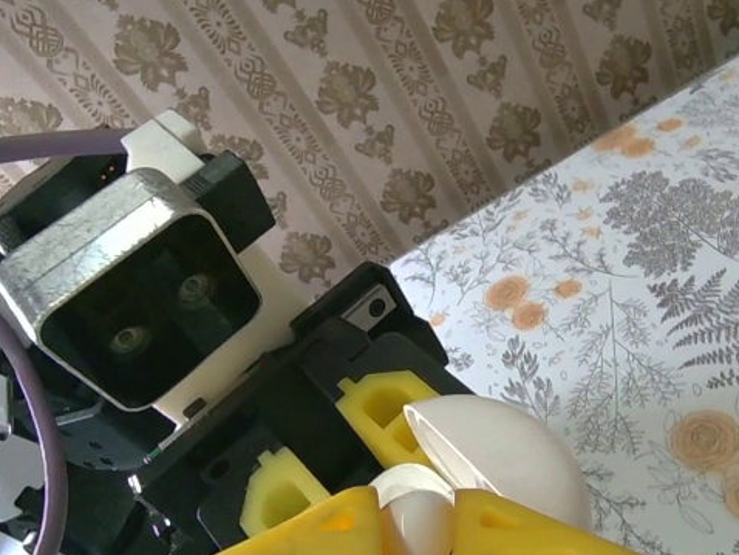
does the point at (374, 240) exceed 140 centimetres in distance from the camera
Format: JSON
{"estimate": false}
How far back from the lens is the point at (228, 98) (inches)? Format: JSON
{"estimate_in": 24.7}
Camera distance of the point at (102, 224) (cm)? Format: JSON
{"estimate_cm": 12.7}
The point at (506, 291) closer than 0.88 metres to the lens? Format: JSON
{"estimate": true}
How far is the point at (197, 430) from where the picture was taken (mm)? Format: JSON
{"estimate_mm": 163}
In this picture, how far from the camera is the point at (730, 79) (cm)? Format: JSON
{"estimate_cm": 57.3}
